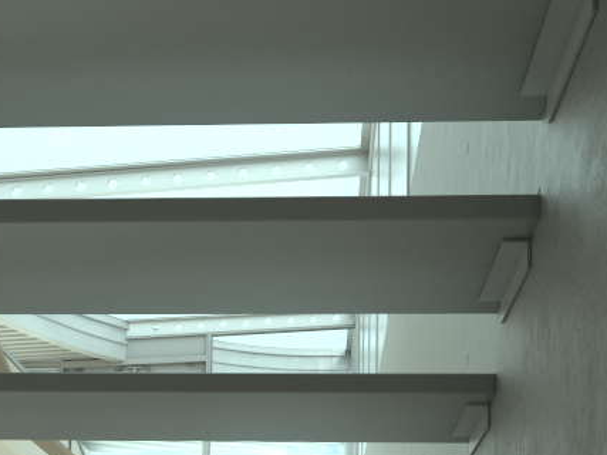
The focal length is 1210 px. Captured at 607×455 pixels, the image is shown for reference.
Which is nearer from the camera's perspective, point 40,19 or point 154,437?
point 40,19

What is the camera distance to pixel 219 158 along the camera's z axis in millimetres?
11437

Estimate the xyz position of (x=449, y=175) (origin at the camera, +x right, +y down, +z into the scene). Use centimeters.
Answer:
(40, -13, 349)

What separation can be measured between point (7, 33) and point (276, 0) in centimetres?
38

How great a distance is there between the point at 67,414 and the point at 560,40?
132 cm

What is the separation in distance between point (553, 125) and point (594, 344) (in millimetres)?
475

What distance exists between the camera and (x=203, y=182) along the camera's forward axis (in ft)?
37.6

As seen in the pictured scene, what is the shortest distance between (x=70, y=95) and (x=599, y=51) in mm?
788

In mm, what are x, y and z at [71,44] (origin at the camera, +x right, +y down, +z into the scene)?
(-326, -246, 1801)

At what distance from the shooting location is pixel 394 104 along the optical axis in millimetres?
1967

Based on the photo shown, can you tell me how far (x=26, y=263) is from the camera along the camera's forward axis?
2.16 metres

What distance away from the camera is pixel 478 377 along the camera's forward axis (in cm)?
237

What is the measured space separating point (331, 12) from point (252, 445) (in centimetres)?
1433

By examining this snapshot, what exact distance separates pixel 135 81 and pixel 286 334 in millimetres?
14441

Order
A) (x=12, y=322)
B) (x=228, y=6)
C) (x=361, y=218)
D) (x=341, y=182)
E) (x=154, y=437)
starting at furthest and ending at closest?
(x=12, y=322), (x=341, y=182), (x=154, y=437), (x=361, y=218), (x=228, y=6)

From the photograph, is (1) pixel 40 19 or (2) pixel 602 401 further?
(1) pixel 40 19

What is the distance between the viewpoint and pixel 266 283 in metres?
2.25

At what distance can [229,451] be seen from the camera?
15679 mm

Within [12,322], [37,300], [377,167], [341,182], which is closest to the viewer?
[37,300]

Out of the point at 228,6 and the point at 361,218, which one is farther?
the point at 361,218

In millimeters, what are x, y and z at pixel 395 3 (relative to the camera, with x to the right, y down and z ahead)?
(117, -276, 1712)

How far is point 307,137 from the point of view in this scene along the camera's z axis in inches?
440

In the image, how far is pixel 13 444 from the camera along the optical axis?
4562 mm
